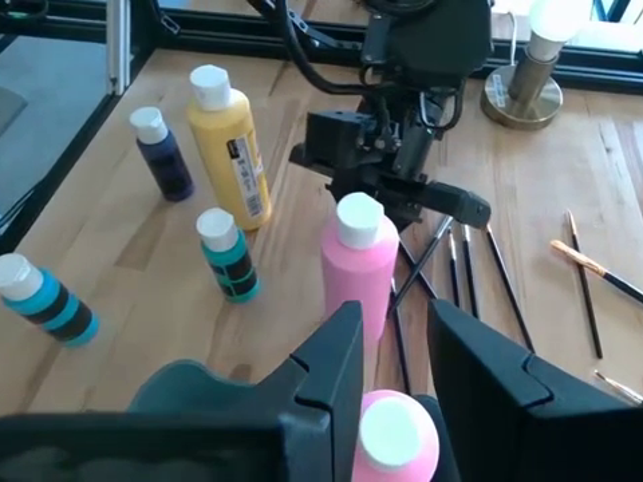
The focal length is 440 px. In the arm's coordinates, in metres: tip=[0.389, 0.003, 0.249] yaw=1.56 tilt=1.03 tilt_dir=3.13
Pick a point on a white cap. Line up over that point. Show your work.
White cap: at (11, 275)
Going straight down, the gripper lands at: (385, 419)
Offset right in the picture ≈ -0.246 m
Offset up in the picture ≈ 0.106 m
Picture right, in the arm's axes = (cos(yaw), sin(yaw)) = (cos(1.56), sin(1.56)) = (0.011, 1.000)
Picture up, in the arm's axes = (-sin(yaw), cos(yaw)) = (-1.000, 0.011)
Move = offset right * picture right + offset up * picture up = -0.246 * (0.011, 1.000) + 0.106 * (-1.000, 0.011) = (-0.109, -0.245) m
New position = tip + move = (0.389, 0.003) + (-0.109, -0.245) = (0.280, -0.242) m
Length of the move = sqrt((-0.109)^2 + (-0.245)^2) = 0.268 m
Lined up before the move (within 0.02 m)? 0.268 >= 0.02, so no
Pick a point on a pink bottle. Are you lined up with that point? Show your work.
Pink bottle: at (359, 234)
Going straight down, the gripper lands at: (385, 419)
Offset right in the picture ≈ -0.011 m
Offset up in the picture ≈ 0.098 m
Picture right, in the arm's axes = (cos(yaw), sin(yaw)) = (cos(1.56), sin(1.56)) = (0.011, 1.000)
Picture up, in the arm's axes = (-sin(yaw), cos(yaw)) = (-1.000, 0.011)
Move = offset right * picture right + offset up * picture up = -0.011 * (0.011, 1.000) + 0.098 * (-1.000, 0.011) = (-0.098, -0.010) m
New position = tip + move = (0.389, 0.003) + (-0.098, -0.010) = (0.291, -0.007) m
Length of the move = sqrt((-0.098)^2 + (-0.010)^2) = 0.099 m
Lined up (within 0.02 m)? 0.099 >= 0.02, so no
